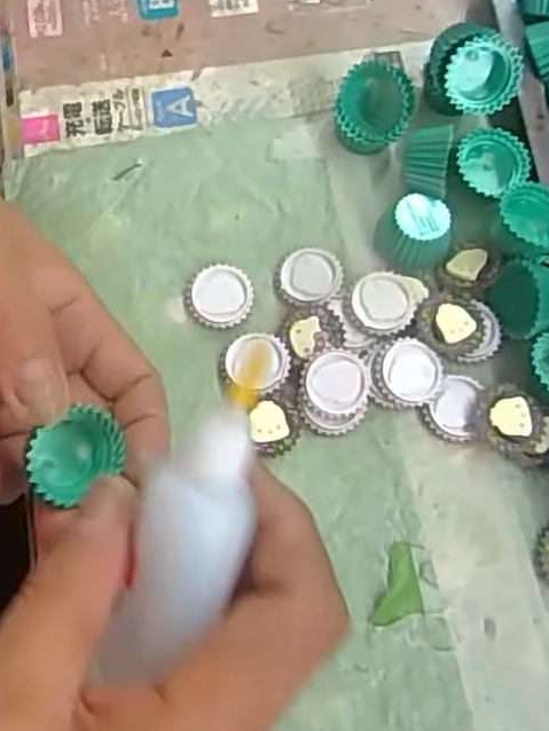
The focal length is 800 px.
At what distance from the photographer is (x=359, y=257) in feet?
1.150

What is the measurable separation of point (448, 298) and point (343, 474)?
0.282ft

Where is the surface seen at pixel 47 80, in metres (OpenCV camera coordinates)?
(-0.106, -0.133, 0.359)

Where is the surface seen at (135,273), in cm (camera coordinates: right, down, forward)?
(-6.0, -4.0, 33.9)

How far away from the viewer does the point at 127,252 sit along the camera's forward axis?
34.1 centimetres

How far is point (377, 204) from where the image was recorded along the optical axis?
0.357 metres

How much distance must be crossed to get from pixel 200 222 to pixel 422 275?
9.9 centimetres

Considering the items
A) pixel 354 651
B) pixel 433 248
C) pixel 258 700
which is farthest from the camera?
pixel 433 248

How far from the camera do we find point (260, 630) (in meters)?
0.194

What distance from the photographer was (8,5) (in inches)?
14.54

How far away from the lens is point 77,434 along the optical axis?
268 millimetres

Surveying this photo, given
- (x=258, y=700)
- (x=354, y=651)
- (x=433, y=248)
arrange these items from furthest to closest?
(x=433, y=248)
(x=354, y=651)
(x=258, y=700)

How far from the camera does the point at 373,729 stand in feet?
0.999

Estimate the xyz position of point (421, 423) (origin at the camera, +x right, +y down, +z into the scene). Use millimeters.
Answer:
(60, 23, 334)

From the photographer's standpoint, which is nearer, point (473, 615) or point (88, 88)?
point (473, 615)

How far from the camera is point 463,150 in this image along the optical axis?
360 mm

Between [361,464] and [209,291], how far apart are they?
0.095 meters

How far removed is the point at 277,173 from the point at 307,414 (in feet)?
0.366

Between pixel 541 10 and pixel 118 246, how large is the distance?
0.219 metres

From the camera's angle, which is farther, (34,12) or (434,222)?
(34,12)

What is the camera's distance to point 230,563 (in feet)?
0.669

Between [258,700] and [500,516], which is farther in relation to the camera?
[500,516]

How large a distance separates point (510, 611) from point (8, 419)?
0.203 meters
